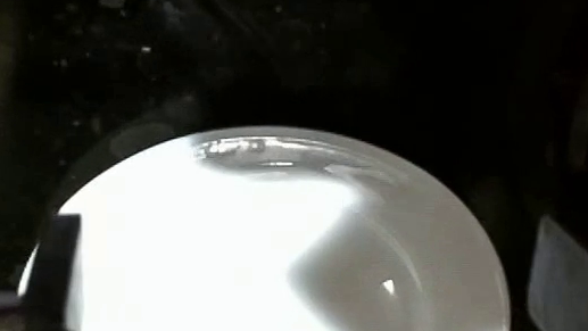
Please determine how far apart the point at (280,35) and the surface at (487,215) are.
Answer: ~0.126 m
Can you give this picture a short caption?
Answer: Glossy white dish on a dark surface
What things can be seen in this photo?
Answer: A shiny white dish, a dark surface and gripper fingers
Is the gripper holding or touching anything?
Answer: It doesn't look like it's gripping anything, though the left finger overlaps the dish in view
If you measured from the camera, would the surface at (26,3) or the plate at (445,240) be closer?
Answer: The surface at (26,3) is nearer.
